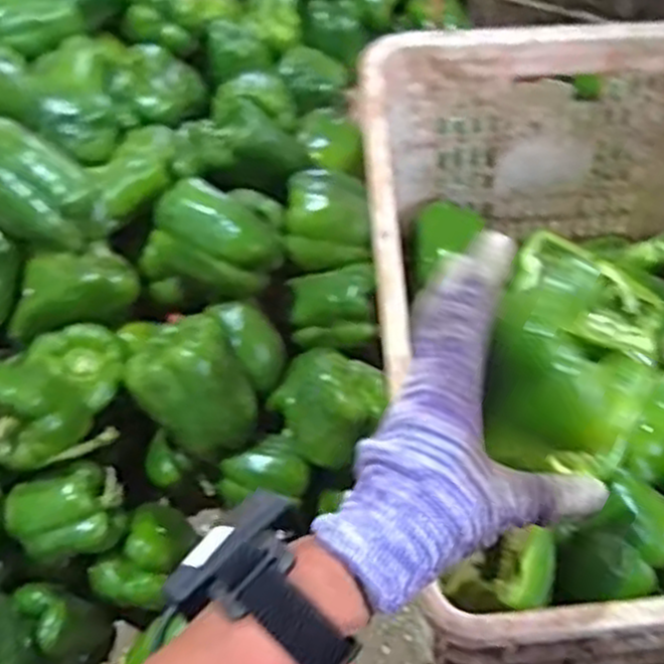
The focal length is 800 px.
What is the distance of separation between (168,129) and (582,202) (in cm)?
46.0

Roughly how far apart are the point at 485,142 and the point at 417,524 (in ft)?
1.92

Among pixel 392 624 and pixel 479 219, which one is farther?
pixel 479 219

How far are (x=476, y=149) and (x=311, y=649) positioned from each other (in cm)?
62.6

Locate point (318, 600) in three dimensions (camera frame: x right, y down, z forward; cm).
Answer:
(-0.5, 10.9, 31.6)

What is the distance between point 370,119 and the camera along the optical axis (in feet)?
2.27

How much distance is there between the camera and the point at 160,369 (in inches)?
27.77

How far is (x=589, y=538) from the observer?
1.699ft

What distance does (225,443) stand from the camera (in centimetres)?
71.8

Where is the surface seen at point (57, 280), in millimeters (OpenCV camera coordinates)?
(-227, -38, 744)

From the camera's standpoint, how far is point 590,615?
445 millimetres

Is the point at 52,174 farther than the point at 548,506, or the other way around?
the point at 52,174

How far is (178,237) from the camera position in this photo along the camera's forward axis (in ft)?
2.48

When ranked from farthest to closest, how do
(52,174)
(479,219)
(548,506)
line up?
(479,219) > (52,174) > (548,506)

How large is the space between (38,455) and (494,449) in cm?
41.0

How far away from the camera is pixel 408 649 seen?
722 mm

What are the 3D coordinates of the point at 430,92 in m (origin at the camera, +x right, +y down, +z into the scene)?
(0.095, -0.216, 0.768)

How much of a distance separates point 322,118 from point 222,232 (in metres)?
0.34

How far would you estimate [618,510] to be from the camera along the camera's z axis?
511mm

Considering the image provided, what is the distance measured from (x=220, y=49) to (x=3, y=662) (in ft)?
2.52

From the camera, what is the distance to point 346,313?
2.616 feet

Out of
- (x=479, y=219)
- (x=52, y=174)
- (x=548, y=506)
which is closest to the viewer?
(x=548, y=506)
